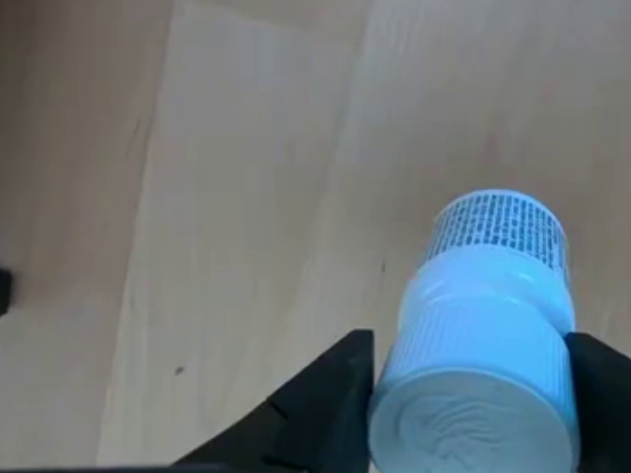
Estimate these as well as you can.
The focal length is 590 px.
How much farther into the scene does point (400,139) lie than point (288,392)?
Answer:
That's about 71 mm.
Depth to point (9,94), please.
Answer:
It's roughly 172 mm from the lens.
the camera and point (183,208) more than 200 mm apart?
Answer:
no
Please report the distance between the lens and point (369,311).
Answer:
Roughly 163 mm from the viewpoint.
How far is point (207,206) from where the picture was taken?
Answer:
Depth: 167 mm.
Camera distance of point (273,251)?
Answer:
Somewhere near 166 mm.
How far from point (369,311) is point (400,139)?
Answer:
Estimated: 48 mm.
